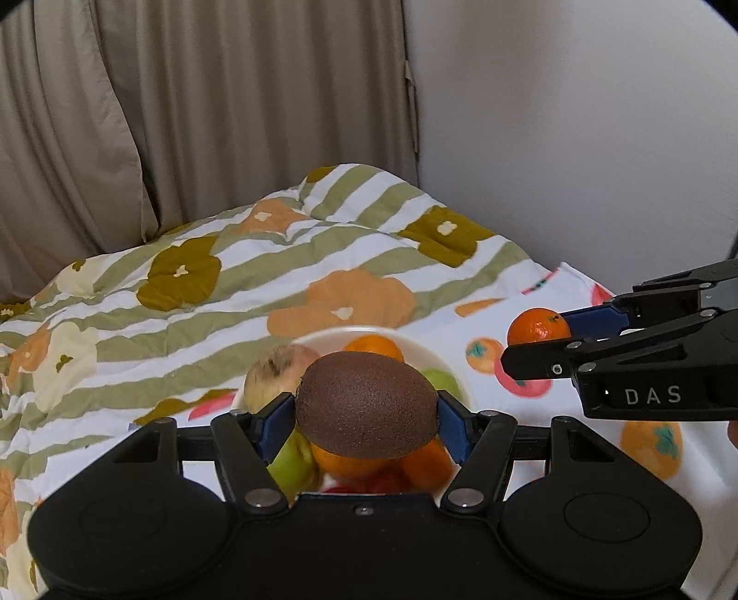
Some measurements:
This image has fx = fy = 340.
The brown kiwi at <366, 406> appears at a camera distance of 5in.
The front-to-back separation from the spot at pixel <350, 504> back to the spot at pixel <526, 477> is 6in.
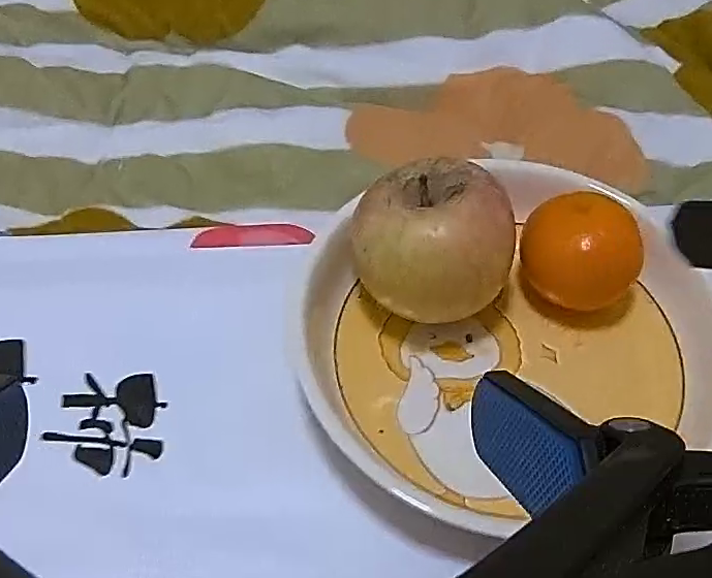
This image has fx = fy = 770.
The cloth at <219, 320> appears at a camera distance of 14in.
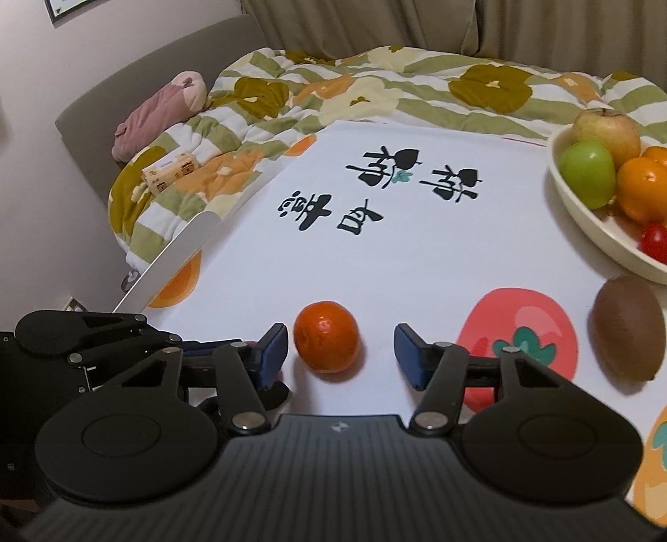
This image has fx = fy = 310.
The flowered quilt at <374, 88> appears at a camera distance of 34in.
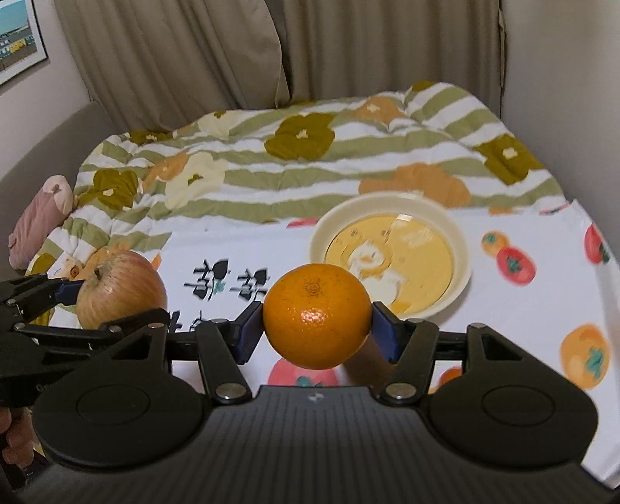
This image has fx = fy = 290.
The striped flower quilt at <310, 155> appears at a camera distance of 35in.
